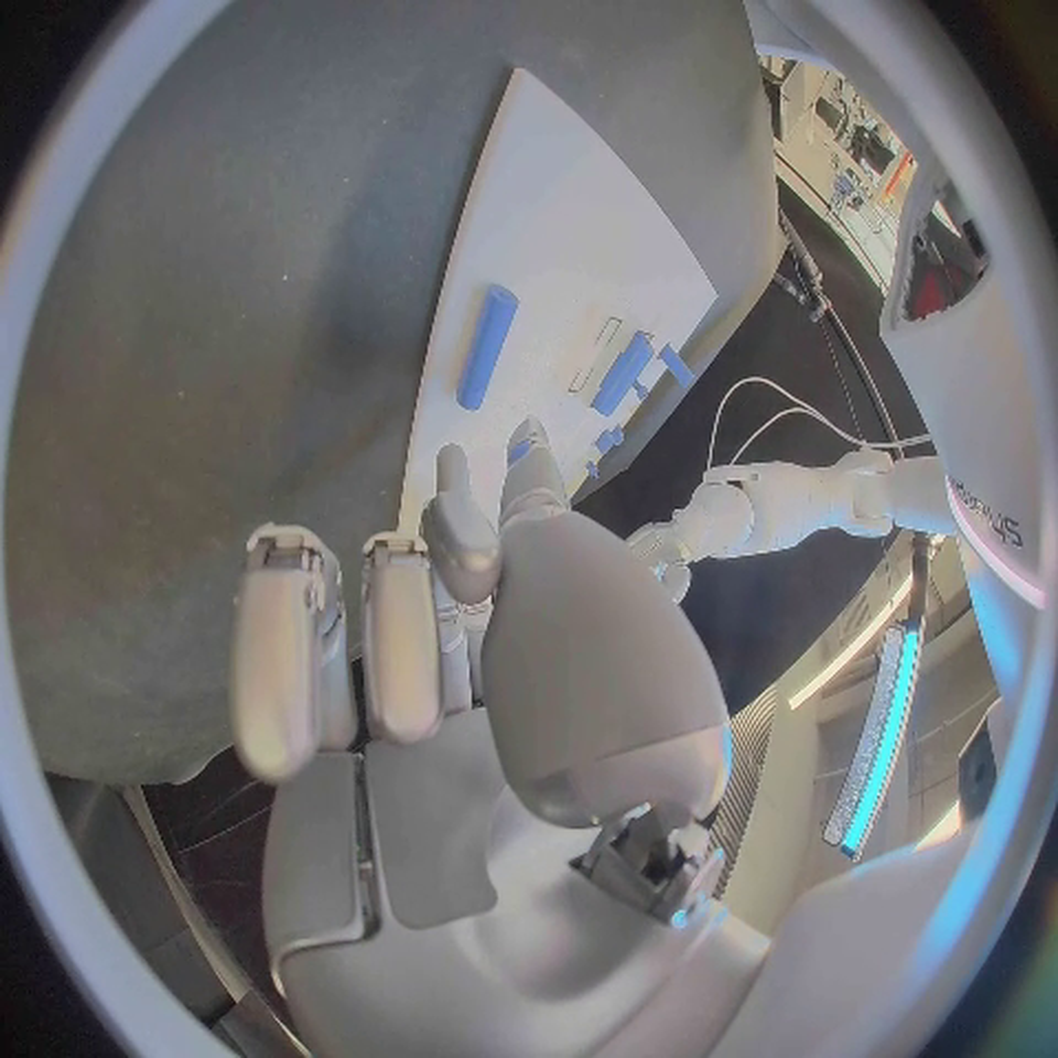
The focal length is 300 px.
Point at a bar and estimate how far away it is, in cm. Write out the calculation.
Pixel: (486, 344)
Opposite edges: (469, 409), (504, 289)
Apparent size = √((504 − 469)² + (409 − 289)²) = 125 px
Actual size ≈ 5.0 cm
Depth = focal length × actual size ÷ apparent size = 300 × 5.0 ÷ 125 = 12.0 cm
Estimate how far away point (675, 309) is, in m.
0.247
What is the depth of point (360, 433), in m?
0.128
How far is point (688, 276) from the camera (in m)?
0.213
